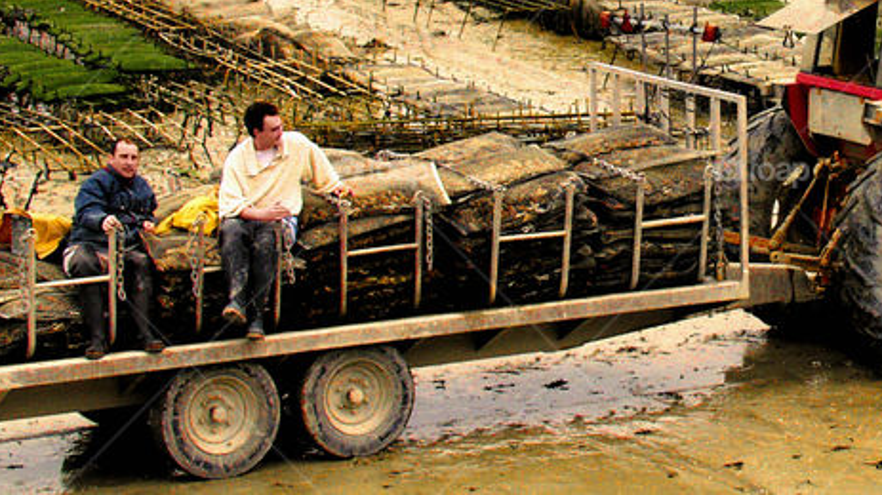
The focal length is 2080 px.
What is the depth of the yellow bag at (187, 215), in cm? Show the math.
Edges: (156, 224), (217, 223)
Actual span ≈ 30.4 cm
Apparent span = √((217 - 156)² + (224 - 223)²) = 61 px
Distance = focal length × actual span / apparent span = 2080 × 30.4 / 61 = 1036.6 cm
